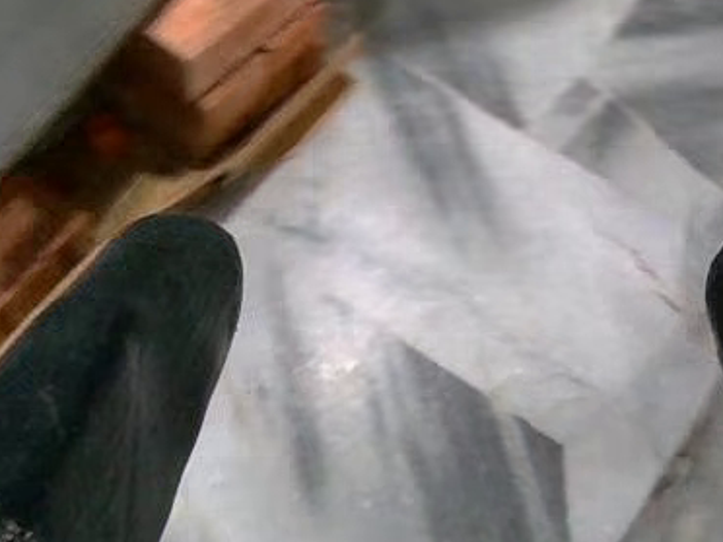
Distance of the marble floor seen at column 446, row 220 from the lens? Answer: The camera sees the marble floor seen at column 446, row 220 at a depth of 86.8 cm.
How far away from the viewer does pixel column 327, row 356 sit? Answer: From the lens, pixel column 327, row 356 is about 79.6 cm away.
Guess how far pixel column 389, row 26 is from the lens. Answer: The depth at pixel column 389, row 26 is 95.3 cm.
How far away does pixel column 352, row 300 sit from the point where this was shot? Answer: The depth at pixel column 352, row 300 is 82.1 cm.
What's the distance from my viewpoint to pixel column 562, row 492? Answer: Seen from the camera, pixel column 562, row 492 lies at a depth of 77.1 cm.
